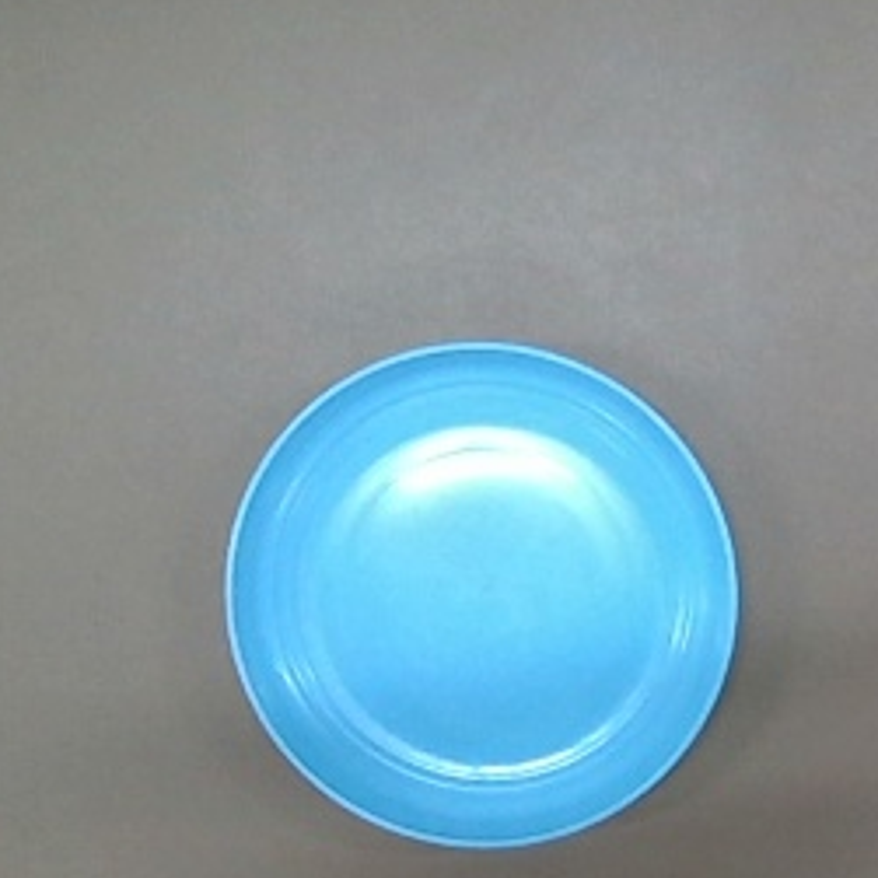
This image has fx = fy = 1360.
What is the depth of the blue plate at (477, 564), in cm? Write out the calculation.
Actual size: about 19.7 cm
Opposite edges: (229, 594), (736, 594)
Size in the image = 736 - 229 = 507 px
Depth = focal length * actual size / size in the image = 1360 * 19.7 / 507 = 52.8 cm
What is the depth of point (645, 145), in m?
0.523
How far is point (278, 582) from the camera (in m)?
0.533
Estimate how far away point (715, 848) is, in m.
0.568
